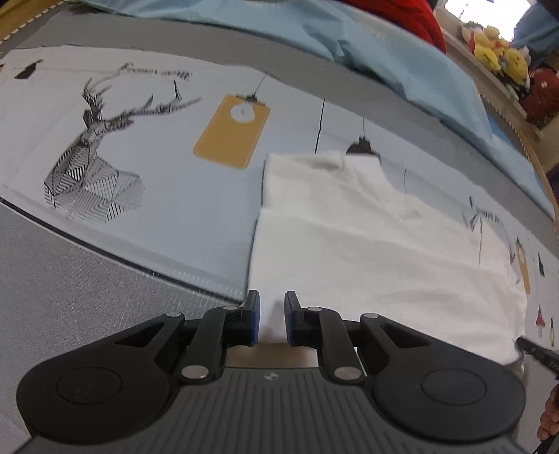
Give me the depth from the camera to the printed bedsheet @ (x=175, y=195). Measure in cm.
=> 22.8
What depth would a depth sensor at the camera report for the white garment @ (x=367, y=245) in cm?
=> 26.2
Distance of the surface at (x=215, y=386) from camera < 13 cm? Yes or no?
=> Yes.
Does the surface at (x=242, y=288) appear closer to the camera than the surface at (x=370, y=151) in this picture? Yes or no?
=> Yes.
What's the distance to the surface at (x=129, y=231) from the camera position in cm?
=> 20.2
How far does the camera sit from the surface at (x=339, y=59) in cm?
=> 43.3
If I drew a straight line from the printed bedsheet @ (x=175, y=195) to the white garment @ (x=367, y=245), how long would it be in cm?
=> 19.8
